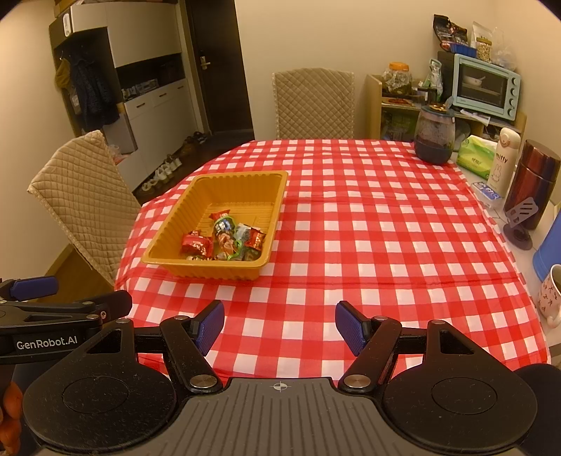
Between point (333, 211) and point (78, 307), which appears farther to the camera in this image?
point (333, 211)

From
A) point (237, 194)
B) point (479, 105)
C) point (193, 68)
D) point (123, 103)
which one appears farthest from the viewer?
point (193, 68)

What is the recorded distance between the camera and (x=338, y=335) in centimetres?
32.5

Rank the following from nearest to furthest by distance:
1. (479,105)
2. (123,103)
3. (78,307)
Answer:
(78,307) → (479,105) → (123,103)

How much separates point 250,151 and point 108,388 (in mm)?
823

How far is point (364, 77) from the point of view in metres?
1.255

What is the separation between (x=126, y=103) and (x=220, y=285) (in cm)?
233.7

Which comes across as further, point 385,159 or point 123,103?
point 123,103

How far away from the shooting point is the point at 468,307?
1.042 feet

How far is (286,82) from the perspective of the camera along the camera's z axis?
1.184 m

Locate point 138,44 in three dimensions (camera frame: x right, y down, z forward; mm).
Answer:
(-1380, -1929, 1714)

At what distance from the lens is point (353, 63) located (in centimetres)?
121.2

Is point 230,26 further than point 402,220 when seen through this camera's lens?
Yes

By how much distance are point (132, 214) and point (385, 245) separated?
107.5 cm

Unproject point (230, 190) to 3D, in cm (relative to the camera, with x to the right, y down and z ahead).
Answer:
(-11.0, -11.4, 56.6)

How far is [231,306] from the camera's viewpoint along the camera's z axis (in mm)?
376

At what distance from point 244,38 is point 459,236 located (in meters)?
1.554

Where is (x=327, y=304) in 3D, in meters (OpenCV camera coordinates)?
(0.068, 0.089, 0.363)

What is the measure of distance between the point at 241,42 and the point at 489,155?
144.7cm

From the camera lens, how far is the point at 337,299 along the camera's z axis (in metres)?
0.367

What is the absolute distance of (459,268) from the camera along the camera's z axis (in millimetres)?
374

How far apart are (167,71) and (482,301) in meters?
3.397

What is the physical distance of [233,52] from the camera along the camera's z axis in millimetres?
2537
